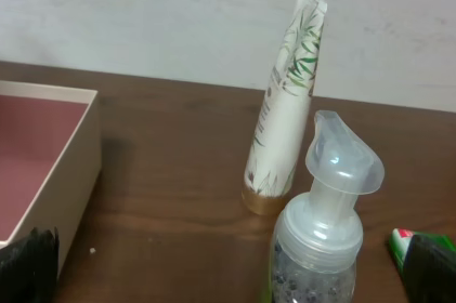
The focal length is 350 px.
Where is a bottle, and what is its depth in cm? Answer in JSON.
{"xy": [317, 231], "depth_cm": 16.6}
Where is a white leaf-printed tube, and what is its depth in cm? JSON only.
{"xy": [270, 170], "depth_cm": 32.6}
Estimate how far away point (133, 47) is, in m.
0.578
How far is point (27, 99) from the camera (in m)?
0.333
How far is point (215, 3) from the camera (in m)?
0.547
